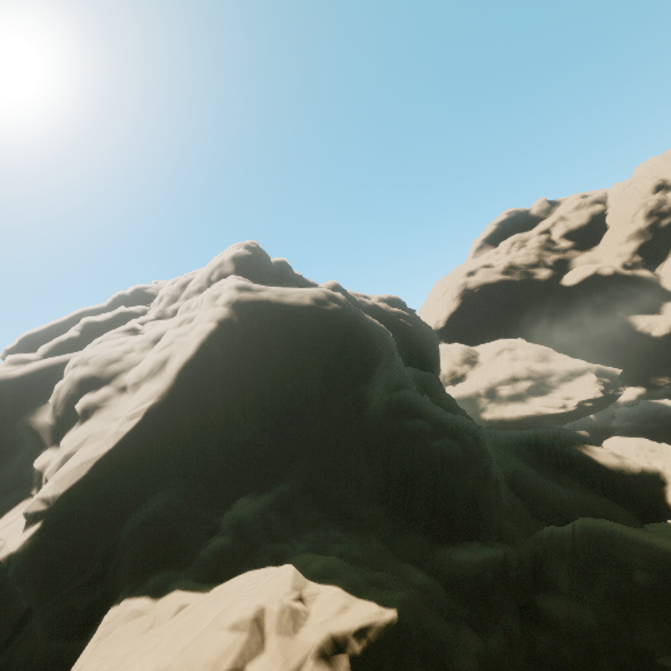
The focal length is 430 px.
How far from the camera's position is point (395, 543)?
19.2 m

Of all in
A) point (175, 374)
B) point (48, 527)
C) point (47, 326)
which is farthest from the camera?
point (47, 326)

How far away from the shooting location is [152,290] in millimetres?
46733

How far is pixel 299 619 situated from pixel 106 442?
509 inches

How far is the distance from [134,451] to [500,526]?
1717 cm

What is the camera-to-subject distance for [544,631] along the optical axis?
16085 mm

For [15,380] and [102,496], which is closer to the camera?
[102,496]

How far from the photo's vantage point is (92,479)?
59.1 ft

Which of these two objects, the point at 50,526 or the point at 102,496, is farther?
the point at 102,496

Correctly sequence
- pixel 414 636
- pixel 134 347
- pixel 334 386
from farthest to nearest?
pixel 134 347, pixel 334 386, pixel 414 636

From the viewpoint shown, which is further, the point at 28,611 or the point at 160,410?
the point at 160,410

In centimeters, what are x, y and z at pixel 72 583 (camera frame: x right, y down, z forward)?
(-909, 858, 1529)

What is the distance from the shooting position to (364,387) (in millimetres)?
25943

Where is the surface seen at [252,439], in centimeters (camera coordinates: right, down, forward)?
(-436, 549, 2286)

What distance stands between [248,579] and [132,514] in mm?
6535

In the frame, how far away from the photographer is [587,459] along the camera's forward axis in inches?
1263

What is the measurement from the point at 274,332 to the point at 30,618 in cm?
1619

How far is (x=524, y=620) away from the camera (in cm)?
1686

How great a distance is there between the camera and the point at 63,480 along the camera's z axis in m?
17.8

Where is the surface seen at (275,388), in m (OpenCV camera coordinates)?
(-3.21, 2.86, 23.10)

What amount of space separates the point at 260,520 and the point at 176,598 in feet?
15.6

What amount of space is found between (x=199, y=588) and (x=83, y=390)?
16.6 m

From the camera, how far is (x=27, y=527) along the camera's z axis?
16.7 metres
